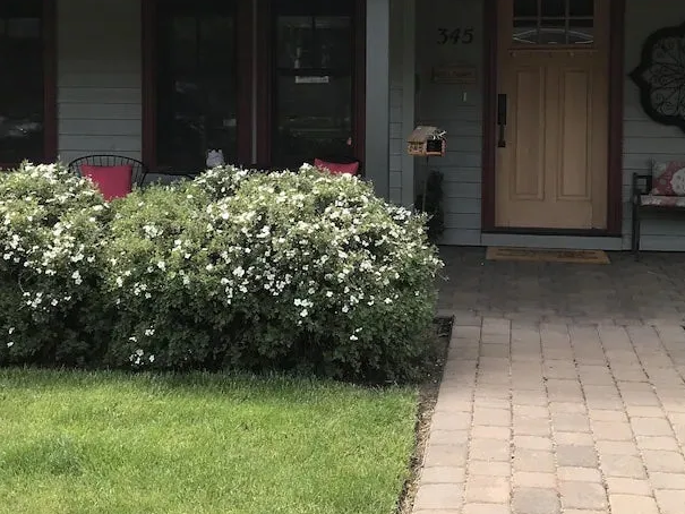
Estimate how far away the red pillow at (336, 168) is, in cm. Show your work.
Edges: (314, 166), (359, 168)
Physical size ~ 34.3 cm
Size in the image = sqrt((359 - 314)**2 + (168 - 166)**2) = 45 px
Focal length ~ 960 px
Depth = focal length * physical size / size in the image = 960 * 34.3 / 45 = 731.7 cm
